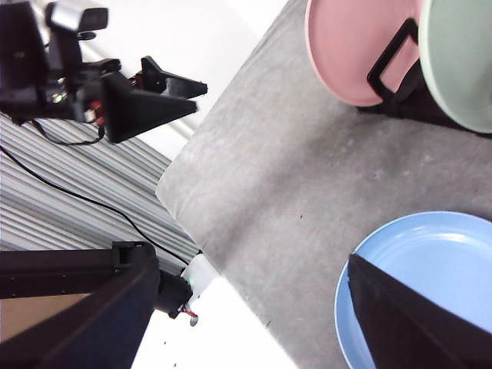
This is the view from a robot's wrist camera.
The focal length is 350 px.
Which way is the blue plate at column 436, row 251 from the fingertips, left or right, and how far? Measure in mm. right 194 millimeters
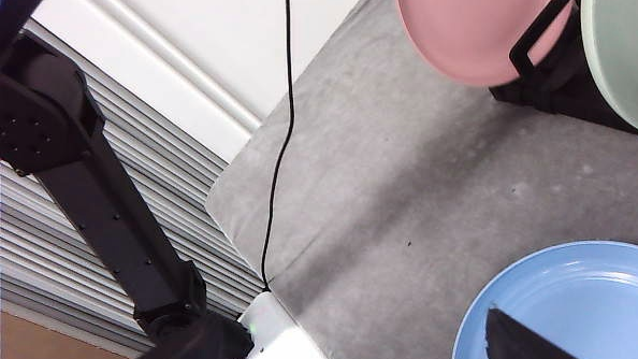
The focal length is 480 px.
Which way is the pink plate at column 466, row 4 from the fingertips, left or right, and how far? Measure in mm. right 113 millimeters
